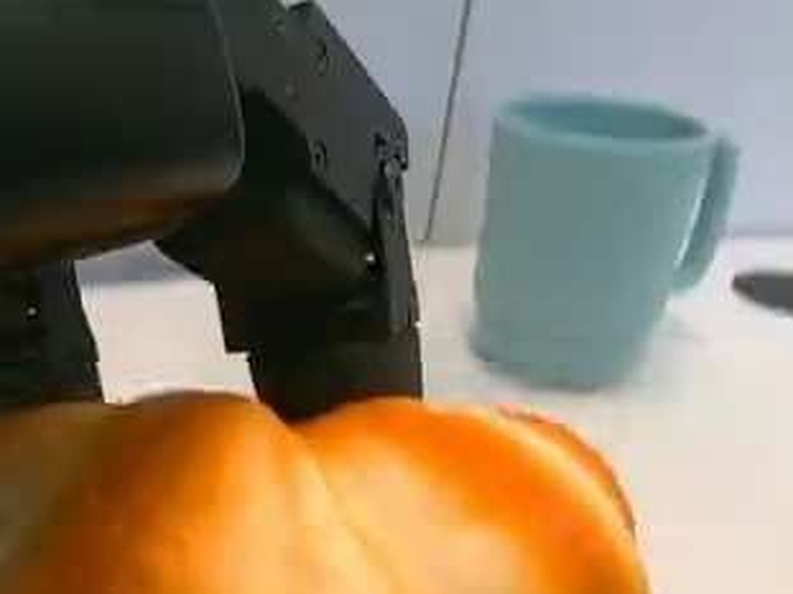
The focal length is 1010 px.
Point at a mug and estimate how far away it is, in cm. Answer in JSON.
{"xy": [610, 189], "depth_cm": 36.5}
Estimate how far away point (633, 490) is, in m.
0.351
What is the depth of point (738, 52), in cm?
51.3
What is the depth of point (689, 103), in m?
0.524
